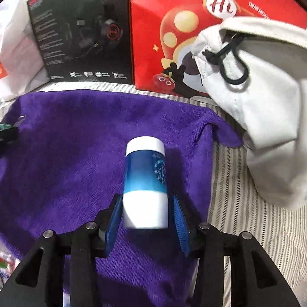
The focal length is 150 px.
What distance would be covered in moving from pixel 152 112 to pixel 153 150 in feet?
0.195

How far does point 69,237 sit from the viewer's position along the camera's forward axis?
0.203 feet

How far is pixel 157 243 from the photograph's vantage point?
110 millimetres

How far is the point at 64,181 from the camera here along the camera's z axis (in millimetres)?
135

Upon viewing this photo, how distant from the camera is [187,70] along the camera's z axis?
16.1cm

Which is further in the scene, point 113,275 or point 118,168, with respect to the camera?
point 118,168

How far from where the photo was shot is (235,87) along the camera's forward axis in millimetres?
90

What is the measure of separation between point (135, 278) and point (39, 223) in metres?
0.116

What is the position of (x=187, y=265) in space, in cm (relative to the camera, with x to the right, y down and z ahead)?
(3.0, 9.5, 9.5)

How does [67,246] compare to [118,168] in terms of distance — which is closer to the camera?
[67,246]

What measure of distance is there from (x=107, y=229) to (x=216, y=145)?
0.509ft

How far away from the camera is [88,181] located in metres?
0.137

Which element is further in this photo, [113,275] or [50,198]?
[50,198]

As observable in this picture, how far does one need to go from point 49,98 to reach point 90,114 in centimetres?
8.4

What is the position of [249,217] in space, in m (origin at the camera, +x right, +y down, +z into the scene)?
(0.110, 0.070, 0.127)

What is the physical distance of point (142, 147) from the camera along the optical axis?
0.119 meters

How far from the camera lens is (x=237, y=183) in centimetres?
14.8
